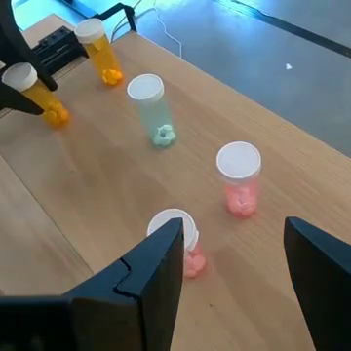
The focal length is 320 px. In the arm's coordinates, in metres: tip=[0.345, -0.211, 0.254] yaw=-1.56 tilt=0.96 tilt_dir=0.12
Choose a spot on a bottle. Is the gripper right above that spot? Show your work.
Bottle: pixel (40, 97)
Spot straight below the gripper: (251, 303)
Error right in the image ~ -0.165 m
Error up in the image ~ 0.159 m
Image right, in the arm's axes = (cos(yaw), sin(yaw)) = (cos(-1.56), sin(-1.56)) = (0.011, -1.000)
Image up, in the arm's axes = (-sin(yaw), cos(yaw)) = (1.000, 0.011)
Move = error right * image right + error up * image up = -0.165 * (0.011, -1.000) + 0.159 * (1.000, 0.011) = (0.157, 0.167) m
Goal = tip + move = (0.345, -0.211) + (0.157, 0.167) = (0.502, -0.044) m
Distance to move = sqrt(0.157**2 + 0.167**2) = 0.229 m
Lined up (within 0.02 m)? 0.229 >= 0.02, so no
